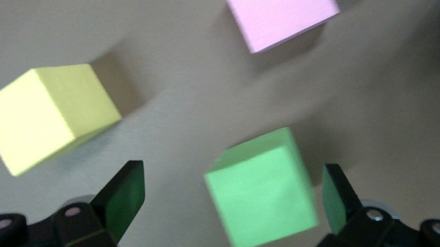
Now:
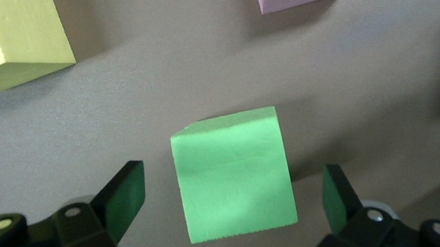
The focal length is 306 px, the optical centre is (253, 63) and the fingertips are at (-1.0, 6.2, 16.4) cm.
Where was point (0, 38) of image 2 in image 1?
[67, 121]
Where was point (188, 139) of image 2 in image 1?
[221, 169]
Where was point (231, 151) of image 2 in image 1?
[255, 176]
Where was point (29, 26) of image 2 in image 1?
[83, 102]
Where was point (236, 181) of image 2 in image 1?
[263, 197]
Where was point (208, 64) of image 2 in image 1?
[226, 101]
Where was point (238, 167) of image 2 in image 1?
[263, 187]
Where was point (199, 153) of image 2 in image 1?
[232, 179]
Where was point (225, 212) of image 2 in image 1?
[258, 223]
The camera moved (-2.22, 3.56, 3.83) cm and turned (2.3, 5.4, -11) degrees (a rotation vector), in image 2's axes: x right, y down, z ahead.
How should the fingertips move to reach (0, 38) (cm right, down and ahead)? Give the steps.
Match in image 1: (67, 121)
Lens distortion: small
Without the rotation = (67, 121) rotated by (-2.3, -5.4, 11) degrees = (14, 96)
Disparity in y = 96 - 38 = 58 px
Pixels from centre = 96 - 63 = 33 px
Depth = (focal length · move down - pixels from centre · move ahead) / disparity = (306 · 3.56 - 33 · 3.83) / 58 = (1089.36 - 126.39) / 58 = 962.97 / 58 = 16.6 cm
Right of the camera ≈ -13.9 cm
Down from the camera ≈ -1.4 cm
Offset = (right, down, depth) - fingertips = (-13.9, -1.4, 16.6) - (-1.0, 6.2, 16.4) = (-12.9, -7.6, 0.2) cm
Is that point where the fingertips would close? no
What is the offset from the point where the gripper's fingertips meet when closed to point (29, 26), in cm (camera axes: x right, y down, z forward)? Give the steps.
Match in image 1: (83, 102)
Lens distortion: small
Without the rotation = (83, 102) rotated by (-2.3, -5.4, 11) degrees = (36, 79)
Disparity in y = 79 - 26 = 53 px
Pixels from centre = 79 - 63 = 16 px
Depth = (focal length · move down - pixels from centre · move ahead) / disparity = (306 · 3.56 - 16 · 3.83) / 53 = (1089.36 - 61.28) / 53 = 1028.08 / 53 = 19.4 cm
Right of the camera ≈ -14.4 cm
Down from the camera ≈ -2.4 cm
Offset = (right, down, depth) - fingertips = (-14.4, -2.4, 19.4) - (-1.0, 6.2, 16.4) = (-13.4, -8.6, 3.0) cm
Is that point where the fingertips would close? no
